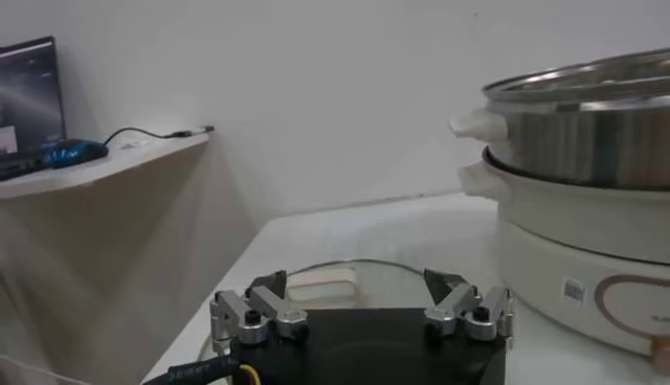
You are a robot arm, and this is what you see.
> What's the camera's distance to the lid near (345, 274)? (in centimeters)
34.7 cm.
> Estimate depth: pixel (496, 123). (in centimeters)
31.0 cm.
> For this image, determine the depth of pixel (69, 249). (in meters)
0.875 m.
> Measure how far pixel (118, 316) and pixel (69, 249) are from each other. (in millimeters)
218 mm.
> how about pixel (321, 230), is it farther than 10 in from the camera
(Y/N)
Y.
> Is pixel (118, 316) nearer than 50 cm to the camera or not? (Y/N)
N.
